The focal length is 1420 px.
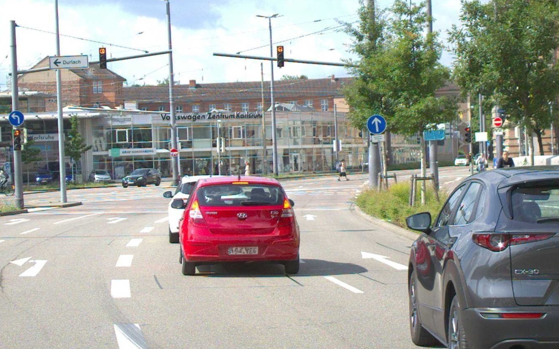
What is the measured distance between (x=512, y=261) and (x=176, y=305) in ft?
26.2

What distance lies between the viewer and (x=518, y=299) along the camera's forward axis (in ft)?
28.6

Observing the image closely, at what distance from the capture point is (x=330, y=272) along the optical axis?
2103cm

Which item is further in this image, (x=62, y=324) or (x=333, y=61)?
(x=333, y=61)

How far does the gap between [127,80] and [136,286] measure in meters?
36.3

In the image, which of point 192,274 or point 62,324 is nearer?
point 62,324

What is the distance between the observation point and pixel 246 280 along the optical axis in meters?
20.0

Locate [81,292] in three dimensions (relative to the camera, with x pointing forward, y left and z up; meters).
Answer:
(18.04, 2.54, -1.50)

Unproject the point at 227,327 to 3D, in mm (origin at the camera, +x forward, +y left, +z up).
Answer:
(13862, 510, -1495)

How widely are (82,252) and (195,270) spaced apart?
5389 millimetres

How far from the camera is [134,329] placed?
1380cm

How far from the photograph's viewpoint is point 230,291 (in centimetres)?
1815

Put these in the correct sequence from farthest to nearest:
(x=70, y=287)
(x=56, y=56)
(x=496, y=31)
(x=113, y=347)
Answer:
1. (x=56, y=56)
2. (x=496, y=31)
3. (x=70, y=287)
4. (x=113, y=347)

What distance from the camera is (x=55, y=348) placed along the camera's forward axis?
40.1 feet

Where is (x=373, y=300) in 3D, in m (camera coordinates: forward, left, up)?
(16.65, -1.11, -1.47)

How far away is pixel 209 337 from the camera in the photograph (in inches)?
514

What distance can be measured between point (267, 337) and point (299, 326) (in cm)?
92

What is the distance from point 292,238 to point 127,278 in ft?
8.01

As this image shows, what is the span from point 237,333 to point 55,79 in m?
41.9

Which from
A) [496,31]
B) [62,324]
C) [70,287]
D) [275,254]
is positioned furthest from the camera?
[496,31]

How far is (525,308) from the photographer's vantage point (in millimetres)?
8581

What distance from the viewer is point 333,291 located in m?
18.0

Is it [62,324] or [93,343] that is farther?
[62,324]
